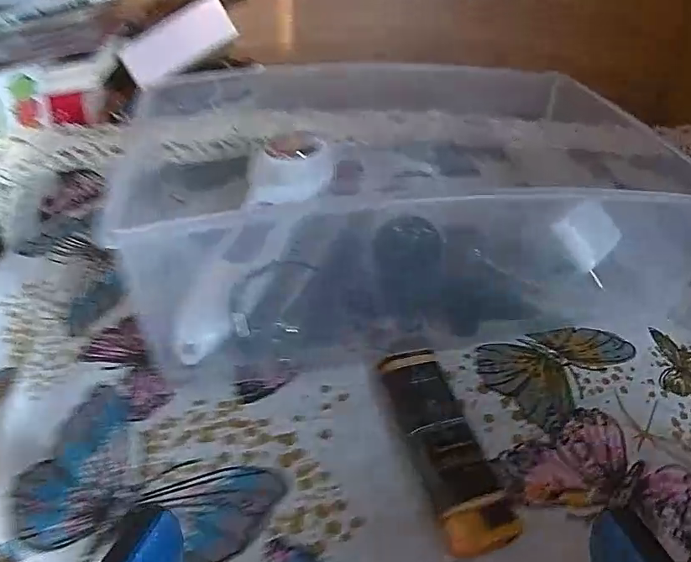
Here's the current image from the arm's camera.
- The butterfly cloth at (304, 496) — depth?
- Maybe 5.9 in.
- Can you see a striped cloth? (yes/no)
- no
